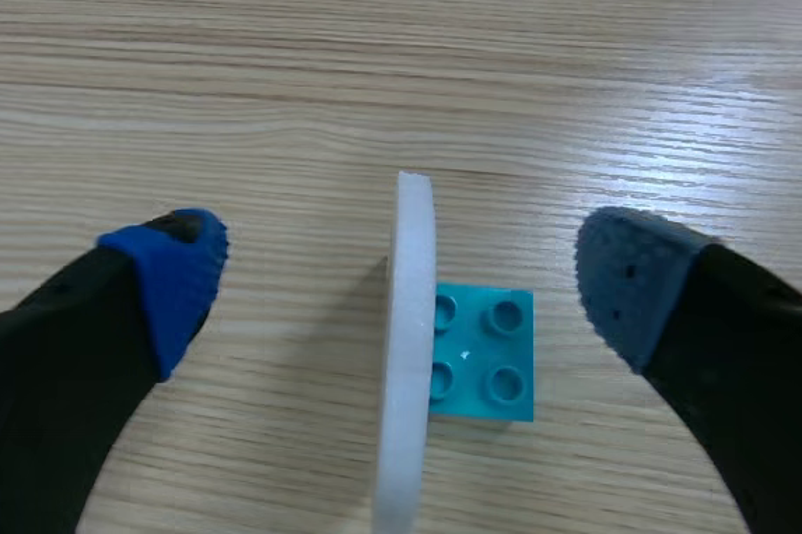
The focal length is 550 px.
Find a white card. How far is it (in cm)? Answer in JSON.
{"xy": [414, 323], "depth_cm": 7.7}
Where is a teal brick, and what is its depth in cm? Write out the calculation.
Pixel: (482, 352)
Opposite edges: (480, 419), (488, 287)
Size in the image = √((488 - 480)² + (419 - 287)²) = 132 px
Actual size ≈ 3.1 cm
Distance from the camera = focal length · actual size / size in the image = 550 · 3.1 / 132 = 12.9 cm
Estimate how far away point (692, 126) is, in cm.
16.8
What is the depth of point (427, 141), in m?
0.175
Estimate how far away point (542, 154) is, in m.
0.170
